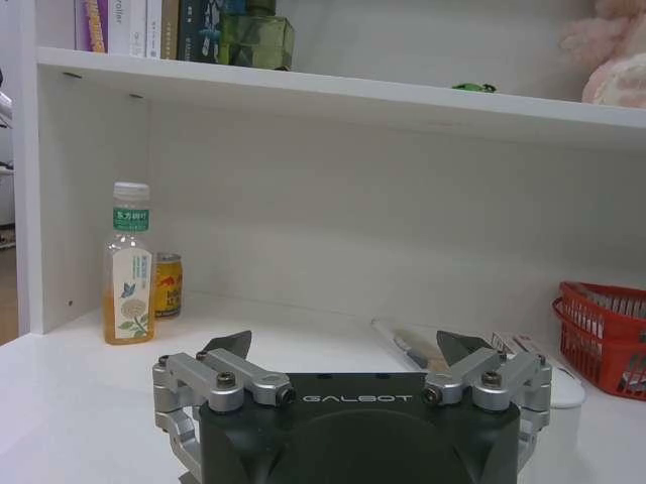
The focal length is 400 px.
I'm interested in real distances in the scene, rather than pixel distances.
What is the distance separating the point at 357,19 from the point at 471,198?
0.337 m

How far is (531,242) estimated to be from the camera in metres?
0.653

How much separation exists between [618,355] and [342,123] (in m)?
0.507

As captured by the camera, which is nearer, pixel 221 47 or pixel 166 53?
pixel 166 53

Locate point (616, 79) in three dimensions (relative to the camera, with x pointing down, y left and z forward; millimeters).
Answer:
(-180, -314, 422)

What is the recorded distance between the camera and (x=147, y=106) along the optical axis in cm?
66.6

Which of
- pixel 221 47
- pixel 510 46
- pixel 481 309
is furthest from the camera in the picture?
pixel 481 309

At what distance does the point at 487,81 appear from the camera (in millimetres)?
618

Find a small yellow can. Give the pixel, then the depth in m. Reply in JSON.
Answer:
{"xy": [167, 286], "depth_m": 0.579}

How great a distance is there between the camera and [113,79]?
0.492m

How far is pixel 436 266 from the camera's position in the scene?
0.676 m

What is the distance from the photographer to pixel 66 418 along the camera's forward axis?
1.147ft

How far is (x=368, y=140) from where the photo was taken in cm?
64.7

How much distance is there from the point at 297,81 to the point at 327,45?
0.865ft

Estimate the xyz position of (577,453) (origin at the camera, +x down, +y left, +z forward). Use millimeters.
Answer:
(208, -256, 396)

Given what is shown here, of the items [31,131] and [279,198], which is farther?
[279,198]

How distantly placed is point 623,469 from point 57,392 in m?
0.560

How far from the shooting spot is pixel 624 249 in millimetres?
640
